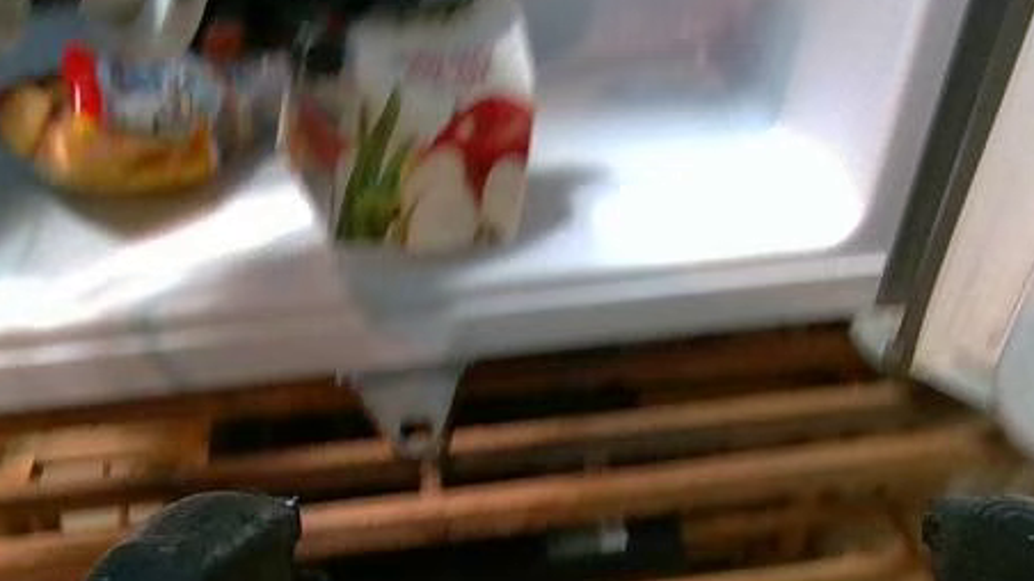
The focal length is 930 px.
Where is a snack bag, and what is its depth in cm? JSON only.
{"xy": [406, 131], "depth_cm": 29.6}
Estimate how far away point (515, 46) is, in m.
0.299
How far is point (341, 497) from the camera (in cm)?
33.4
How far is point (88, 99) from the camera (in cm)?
31.7
